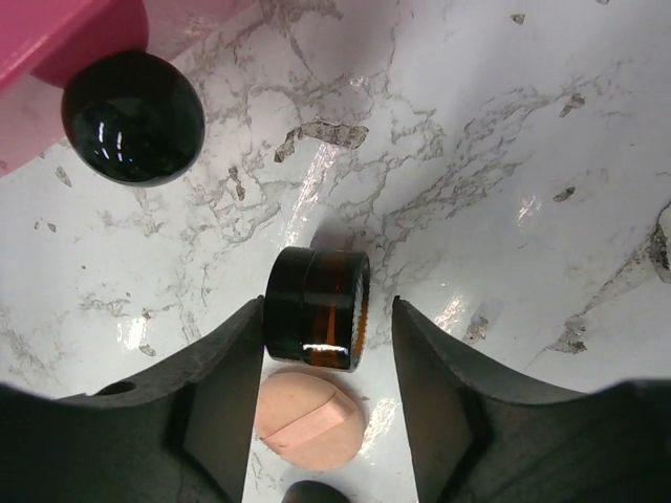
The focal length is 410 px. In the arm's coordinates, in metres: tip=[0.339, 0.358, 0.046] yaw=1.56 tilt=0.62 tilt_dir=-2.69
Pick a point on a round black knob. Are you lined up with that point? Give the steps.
Round black knob: at (131, 110)
Where the gripper would land, going straight down: (328, 309)
Gap right in the image ≈ -0.025 m
Gap up in the image ≈ 0.068 m
Image right, in the arm's axes = (cos(yaw), sin(yaw)) = (cos(1.56), sin(1.56)) = (0.011, 1.000)
Image up, in the arm's axes = (-sin(yaw), cos(yaw)) = (-1.000, 0.011)
Move = gap right · image right + gap up · image up = -0.025 · (0.011, 1.000) + 0.068 · (-1.000, 0.011) = (-0.068, -0.024) m
New position = tip + move = (0.339, 0.358) + (-0.068, -0.024) = (0.271, 0.334) m
Distance to move = √((-0.068)² + (-0.024)²) = 0.072 m
Lined up (within 0.02 m)? 0.072 ≥ 0.02, so no
